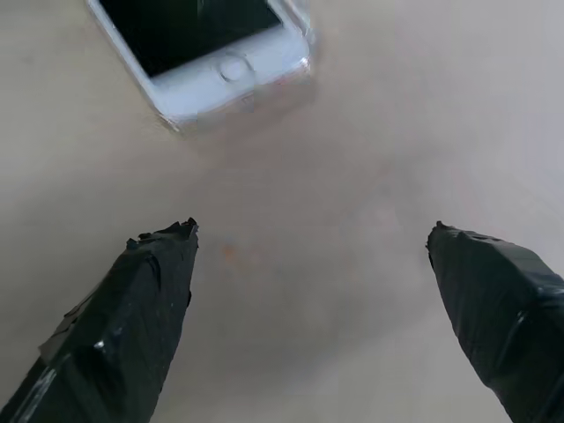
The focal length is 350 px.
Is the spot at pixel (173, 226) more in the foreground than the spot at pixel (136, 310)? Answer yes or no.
No.
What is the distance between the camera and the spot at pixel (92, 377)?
About 2 inches.
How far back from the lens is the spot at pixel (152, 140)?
About 5 inches.
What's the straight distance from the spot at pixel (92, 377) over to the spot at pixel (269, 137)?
About 4 inches.
